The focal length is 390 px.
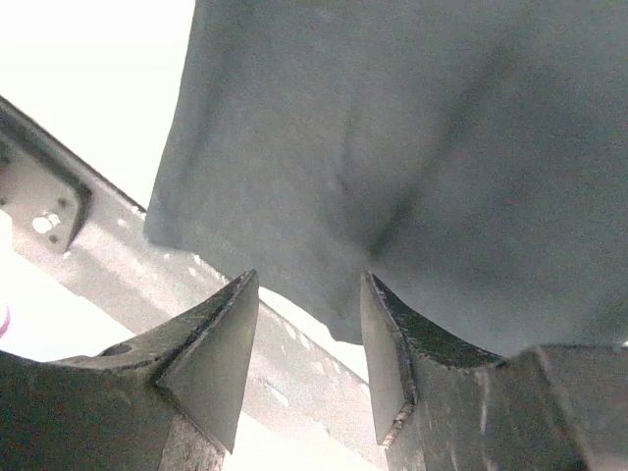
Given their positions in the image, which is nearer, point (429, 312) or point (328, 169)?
point (328, 169)

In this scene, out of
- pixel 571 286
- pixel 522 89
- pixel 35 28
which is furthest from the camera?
pixel 35 28

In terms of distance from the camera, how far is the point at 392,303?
0.109 metres

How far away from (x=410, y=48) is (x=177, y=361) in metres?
0.125

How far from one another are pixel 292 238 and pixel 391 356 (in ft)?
0.411

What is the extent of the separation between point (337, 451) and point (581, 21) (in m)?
0.304

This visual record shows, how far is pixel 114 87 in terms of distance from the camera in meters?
0.188

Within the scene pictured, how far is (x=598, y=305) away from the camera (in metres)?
0.162

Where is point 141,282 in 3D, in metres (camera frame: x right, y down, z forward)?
(-0.123, 0.033, 0.261)

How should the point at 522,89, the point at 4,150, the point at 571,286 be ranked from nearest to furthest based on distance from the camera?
the point at 522,89 < the point at 571,286 < the point at 4,150

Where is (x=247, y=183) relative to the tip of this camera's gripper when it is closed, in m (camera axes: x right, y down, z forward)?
(-0.031, -0.044, 0.043)

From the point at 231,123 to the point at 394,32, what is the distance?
0.082 meters

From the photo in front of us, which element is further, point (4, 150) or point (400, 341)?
point (4, 150)

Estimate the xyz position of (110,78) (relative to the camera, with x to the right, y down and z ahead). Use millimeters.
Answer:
(-103, -75, 186)

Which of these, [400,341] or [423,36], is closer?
[400,341]

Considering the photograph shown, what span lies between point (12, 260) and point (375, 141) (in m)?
0.313

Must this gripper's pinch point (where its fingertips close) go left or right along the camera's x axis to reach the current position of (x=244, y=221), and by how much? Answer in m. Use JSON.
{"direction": "left", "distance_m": 0.036}

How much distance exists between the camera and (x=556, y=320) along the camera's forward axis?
0.174 meters

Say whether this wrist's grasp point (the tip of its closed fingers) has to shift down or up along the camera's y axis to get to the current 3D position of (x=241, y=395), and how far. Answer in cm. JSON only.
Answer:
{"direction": "down", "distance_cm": 3.3}

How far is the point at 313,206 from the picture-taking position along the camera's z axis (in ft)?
0.611

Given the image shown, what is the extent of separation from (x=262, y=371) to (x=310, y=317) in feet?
0.230

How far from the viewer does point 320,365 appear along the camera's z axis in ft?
0.823

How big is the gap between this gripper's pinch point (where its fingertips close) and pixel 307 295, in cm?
7.4

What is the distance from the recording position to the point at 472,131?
0.465 feet

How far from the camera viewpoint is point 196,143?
0.622 ft

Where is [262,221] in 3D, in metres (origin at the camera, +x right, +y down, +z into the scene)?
(-0.031, -0.006, 0.202)

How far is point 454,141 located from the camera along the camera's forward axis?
0.146m
